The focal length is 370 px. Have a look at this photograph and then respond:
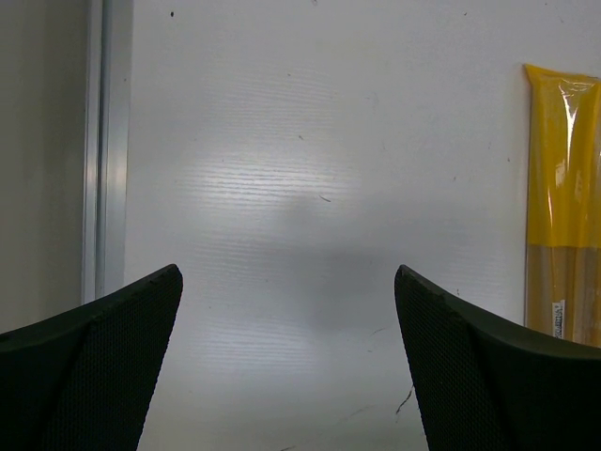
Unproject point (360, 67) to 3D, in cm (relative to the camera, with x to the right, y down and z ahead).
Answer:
(5.1, -13.9, 31.5)

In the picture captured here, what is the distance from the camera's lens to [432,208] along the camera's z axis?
32.5cm

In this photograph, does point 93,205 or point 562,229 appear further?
point 93,205

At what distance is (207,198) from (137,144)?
0.076 meters

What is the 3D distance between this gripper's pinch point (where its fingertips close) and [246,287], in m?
0.187

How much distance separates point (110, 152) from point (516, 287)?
0.380m

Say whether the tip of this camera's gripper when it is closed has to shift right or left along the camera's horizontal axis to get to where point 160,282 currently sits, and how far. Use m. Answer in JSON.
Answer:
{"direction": "left", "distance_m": 0.042}

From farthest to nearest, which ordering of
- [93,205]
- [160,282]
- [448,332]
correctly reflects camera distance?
[93,205], [160,282], [448,332]

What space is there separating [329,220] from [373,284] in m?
0.069

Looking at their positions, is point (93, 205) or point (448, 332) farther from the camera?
point (93, 205)

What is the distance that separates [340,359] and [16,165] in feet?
1.093

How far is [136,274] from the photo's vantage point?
0.325 metres

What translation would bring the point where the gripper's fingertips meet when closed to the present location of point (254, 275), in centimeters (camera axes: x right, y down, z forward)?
(-3.5, 2.5, 17.8)

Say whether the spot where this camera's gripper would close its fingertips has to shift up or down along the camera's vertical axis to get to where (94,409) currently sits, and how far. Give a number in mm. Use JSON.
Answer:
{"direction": "down", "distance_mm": 26}

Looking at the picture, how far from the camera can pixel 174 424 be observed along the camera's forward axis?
33.6 cm

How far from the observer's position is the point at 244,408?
33.5 cm

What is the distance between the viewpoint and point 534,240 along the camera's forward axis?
12.42 inches

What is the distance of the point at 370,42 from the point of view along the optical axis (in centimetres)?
31.4

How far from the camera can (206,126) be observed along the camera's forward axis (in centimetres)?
31.8

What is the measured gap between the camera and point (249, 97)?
0.316 metres

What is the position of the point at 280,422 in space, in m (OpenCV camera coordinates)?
(-0.019, 0.177, 0.337)

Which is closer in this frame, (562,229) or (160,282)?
(160,282)

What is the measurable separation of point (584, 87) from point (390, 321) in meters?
0.249

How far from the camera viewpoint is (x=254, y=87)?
316 mm

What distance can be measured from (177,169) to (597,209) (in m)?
0.351

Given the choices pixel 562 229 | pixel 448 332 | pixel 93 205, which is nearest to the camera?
pixel 448 332

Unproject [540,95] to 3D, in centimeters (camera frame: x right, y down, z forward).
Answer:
(19.8, -11.0, 30.1)
